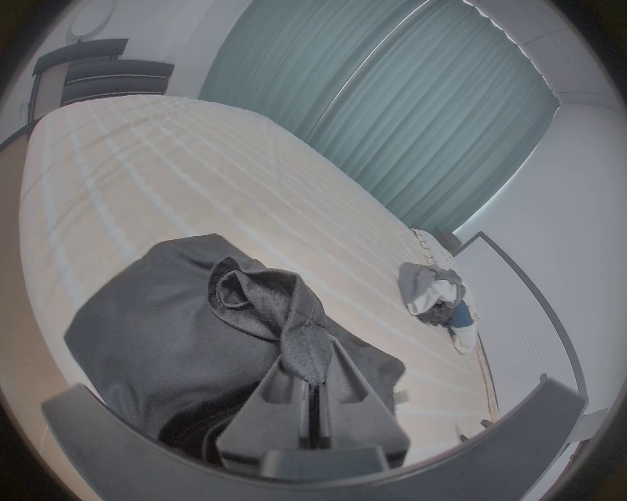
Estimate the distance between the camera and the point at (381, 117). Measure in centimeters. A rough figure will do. Around 116 cm
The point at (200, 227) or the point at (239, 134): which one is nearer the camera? The point at (200, 227)
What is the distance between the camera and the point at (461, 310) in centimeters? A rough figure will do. Around 46 cm
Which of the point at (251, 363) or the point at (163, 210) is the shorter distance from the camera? The point at (251, 363)
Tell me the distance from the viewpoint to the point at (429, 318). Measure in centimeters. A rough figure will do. Around 39 cm
